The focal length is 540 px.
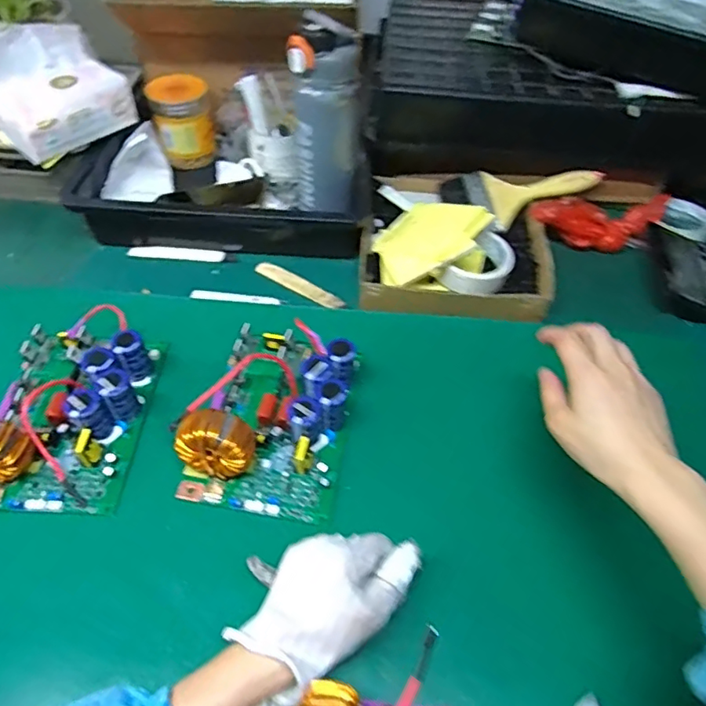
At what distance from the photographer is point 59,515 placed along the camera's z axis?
0.462m

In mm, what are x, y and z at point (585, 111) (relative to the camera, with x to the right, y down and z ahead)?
(292, -303, 674)

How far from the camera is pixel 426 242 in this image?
2.076 feet

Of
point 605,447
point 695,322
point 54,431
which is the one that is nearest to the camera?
point 605,447

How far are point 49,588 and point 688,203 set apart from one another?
2.999 feet

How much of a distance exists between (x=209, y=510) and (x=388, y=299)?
310mm

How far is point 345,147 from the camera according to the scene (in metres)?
0.654

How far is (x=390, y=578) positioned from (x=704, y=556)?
0.200 metres

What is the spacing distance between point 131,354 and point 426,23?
0.677m

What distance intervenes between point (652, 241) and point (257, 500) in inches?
24.66

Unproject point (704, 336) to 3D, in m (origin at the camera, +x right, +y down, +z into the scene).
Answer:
(0.413, -0.019, 0.629)

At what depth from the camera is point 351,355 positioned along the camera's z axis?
51.7 cm

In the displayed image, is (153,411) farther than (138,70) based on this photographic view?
No

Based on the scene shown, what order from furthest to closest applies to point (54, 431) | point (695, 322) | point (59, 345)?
point (695, 322)
point (59, 345)
point (54, 431)

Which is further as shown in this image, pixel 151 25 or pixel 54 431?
pixel 151 25

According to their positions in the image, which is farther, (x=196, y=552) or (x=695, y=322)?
(x=695, y=322)

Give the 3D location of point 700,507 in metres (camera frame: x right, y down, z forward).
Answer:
(0.220, 0.097, 0.339)

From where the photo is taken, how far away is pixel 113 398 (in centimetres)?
48.8

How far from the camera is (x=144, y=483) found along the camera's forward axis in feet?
1.585

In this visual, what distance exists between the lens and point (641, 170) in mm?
739

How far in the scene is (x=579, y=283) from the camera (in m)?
0.698

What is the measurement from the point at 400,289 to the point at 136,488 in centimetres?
34.2

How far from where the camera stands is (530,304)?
1.993 ft
